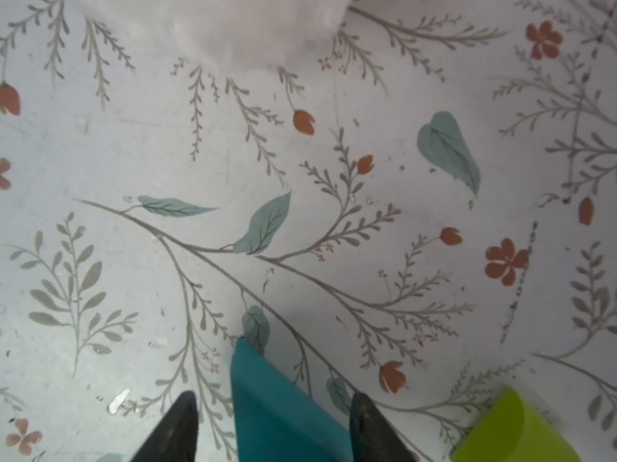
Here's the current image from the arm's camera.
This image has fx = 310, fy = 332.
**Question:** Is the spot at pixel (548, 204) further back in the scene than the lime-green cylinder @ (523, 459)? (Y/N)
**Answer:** Y

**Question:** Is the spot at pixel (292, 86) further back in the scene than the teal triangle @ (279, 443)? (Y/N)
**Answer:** Y

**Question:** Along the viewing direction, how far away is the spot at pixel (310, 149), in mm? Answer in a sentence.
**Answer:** The range from the camera to the spot at pixel (310, 149) is 119 mm.

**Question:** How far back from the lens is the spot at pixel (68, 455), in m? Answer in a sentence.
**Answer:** In camera coordinates, the spot at pixel (68, 455) has a depth of 0.105 m.

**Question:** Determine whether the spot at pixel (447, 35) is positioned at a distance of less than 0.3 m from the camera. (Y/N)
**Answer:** Y

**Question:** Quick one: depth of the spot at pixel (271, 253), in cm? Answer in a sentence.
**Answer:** The estimated depth of the spot at pixel (271, 253) from the camera is 11.7 cm.

